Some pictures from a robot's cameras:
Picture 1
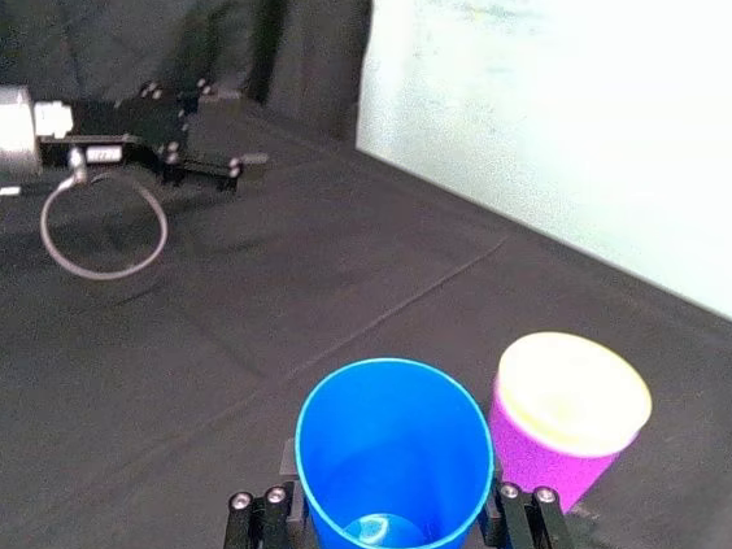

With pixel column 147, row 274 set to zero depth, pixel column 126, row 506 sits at -16.5 centimeters.
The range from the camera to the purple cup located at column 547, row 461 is 21.7 centimeters.
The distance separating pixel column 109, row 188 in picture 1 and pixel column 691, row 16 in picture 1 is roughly 68.0 centimeters.
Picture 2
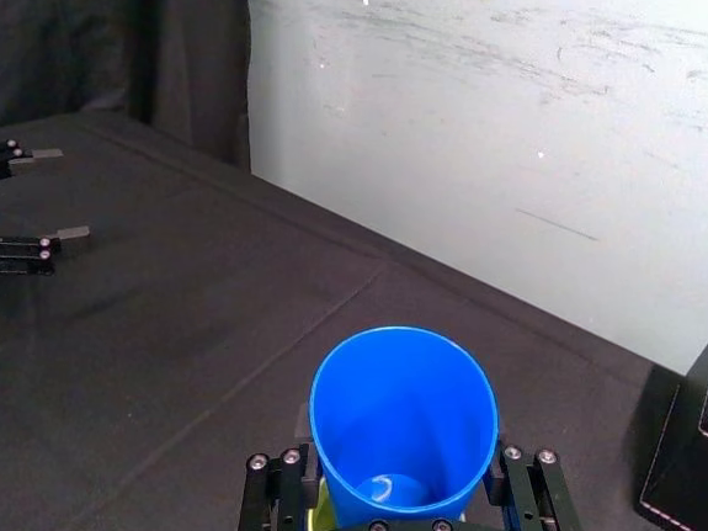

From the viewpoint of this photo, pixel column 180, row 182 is 59.6 centimeters away.
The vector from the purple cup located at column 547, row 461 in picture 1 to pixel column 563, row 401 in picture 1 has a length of 2.7 centimeters.
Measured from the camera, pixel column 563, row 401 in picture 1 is 22.0 centimeters away.
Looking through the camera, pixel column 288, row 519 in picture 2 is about 14.0 centimeters away.
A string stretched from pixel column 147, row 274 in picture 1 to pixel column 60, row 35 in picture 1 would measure 50.3 centimeters.
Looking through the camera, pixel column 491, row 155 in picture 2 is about 68.3 centimeters away.
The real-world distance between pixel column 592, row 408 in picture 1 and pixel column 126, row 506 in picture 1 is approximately 23.2 centimeters.
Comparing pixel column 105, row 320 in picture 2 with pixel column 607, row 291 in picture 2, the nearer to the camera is pixel column 105, row 320 in picture 2.
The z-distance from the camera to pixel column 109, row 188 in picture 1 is 53.3 centimeters.
